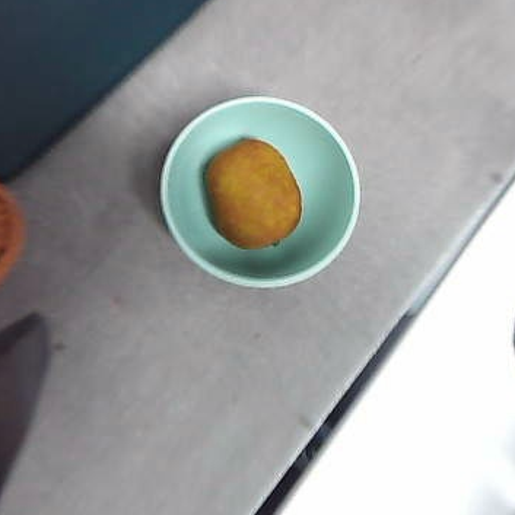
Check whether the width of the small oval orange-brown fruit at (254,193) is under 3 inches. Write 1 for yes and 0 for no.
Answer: 1
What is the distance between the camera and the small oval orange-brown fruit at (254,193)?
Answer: It's roughly 0.411 meters from the lens.
